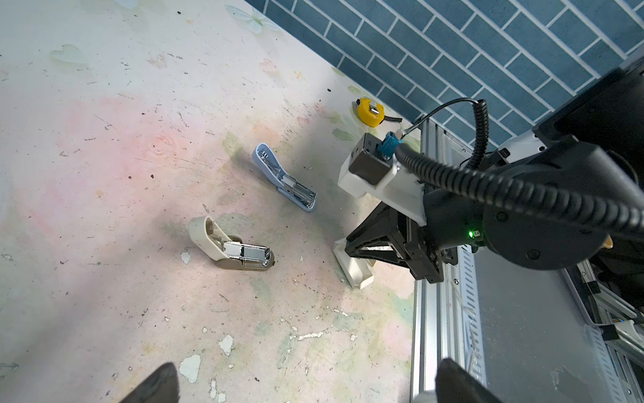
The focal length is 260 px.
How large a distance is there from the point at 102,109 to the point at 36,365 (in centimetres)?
25.9

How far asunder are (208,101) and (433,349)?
46.4cm

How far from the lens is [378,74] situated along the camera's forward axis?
69.6 centimetres

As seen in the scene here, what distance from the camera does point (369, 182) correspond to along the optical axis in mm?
244

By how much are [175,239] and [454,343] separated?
1.316 ft

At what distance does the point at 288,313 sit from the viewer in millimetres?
292

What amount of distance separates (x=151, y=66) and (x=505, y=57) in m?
0.681

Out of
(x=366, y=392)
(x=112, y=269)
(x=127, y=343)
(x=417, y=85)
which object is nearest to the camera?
(x=127, y=343)

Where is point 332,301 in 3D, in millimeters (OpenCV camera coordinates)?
(12, 118, 326)

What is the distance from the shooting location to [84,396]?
183mm

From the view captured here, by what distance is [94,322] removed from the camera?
20.7 cm

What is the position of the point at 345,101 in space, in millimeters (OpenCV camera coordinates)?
(47, -196, 582)

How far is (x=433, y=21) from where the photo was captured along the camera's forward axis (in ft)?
1.966

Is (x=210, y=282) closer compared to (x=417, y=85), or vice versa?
(x=210, y=282)

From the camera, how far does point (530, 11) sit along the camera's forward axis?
555 millimetres

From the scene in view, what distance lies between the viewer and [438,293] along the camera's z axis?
0.426 metres

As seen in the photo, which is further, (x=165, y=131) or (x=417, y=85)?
(x=417, y=85)

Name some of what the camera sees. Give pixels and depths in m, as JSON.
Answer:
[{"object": "beige stapler", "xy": [232, 249], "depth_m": 0.280}, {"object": "light blue stapler", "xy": [285, 182], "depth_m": 0.369}]
